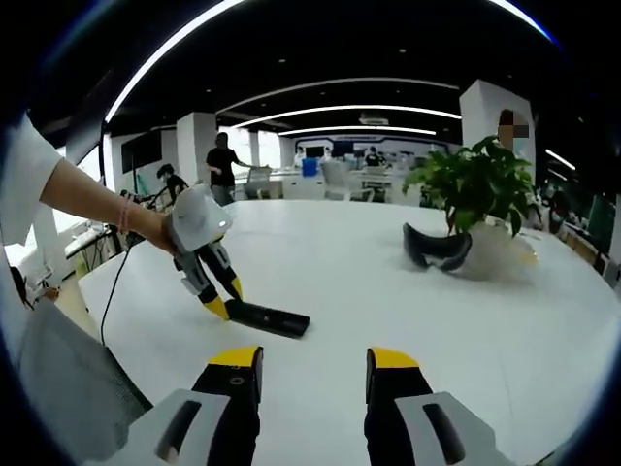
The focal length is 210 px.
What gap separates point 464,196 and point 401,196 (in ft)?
7.547

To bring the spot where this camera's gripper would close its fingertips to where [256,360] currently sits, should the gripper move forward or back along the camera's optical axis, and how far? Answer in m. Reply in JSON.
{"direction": "back", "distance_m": 0.041}

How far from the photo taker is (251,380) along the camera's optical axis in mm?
71

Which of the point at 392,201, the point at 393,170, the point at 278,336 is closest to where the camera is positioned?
the point at 278,336

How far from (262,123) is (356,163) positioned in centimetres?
268.4

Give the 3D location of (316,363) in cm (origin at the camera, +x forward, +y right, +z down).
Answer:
(22.9, 0.7, 14.4)

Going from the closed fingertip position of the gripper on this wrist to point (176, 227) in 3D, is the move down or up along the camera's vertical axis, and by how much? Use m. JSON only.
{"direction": "up", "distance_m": 0.082}

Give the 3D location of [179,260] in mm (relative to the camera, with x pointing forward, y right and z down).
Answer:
(238, -179, 16)

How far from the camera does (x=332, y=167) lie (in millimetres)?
2078

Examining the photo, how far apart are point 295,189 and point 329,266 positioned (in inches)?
99.38

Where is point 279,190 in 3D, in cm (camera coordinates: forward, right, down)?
(317.8, -50.5, -93.3)

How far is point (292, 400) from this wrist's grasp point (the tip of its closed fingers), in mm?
127

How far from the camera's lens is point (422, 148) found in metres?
4.234

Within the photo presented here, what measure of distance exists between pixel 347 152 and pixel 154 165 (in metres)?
4.611

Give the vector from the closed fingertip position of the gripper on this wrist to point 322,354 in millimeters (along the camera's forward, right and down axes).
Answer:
(113, 3, 82)

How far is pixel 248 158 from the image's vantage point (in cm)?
480.2

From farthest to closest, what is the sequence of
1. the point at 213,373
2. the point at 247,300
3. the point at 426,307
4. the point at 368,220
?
the point at 368,220
the point at 247,300
the point at 426,307
the point at 213,373

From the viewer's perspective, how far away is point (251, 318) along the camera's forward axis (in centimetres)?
29.1

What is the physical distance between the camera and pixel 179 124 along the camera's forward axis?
9.343 feet

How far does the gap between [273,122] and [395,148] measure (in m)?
3.269

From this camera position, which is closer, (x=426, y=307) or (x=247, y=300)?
(x=426, y=307)

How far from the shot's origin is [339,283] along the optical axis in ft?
1.288

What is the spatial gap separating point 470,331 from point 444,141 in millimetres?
5570

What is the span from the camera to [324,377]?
0.208 m

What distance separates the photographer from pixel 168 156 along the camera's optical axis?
10.486ft

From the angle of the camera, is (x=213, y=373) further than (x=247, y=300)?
No
